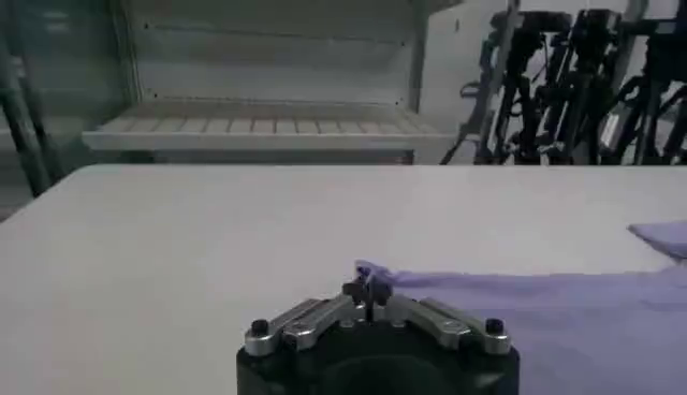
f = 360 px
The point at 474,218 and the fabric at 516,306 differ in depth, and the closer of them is the fabric at 516,306.
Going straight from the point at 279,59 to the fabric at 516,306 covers 1069 mm.
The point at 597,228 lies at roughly 405 mm from the camera.
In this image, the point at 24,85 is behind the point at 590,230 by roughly 239 mm.
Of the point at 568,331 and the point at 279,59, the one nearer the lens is the point at 568,331.
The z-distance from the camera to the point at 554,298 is 288 mm.
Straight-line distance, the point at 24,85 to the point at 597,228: 937 mm.
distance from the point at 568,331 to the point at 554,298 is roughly 36 mm
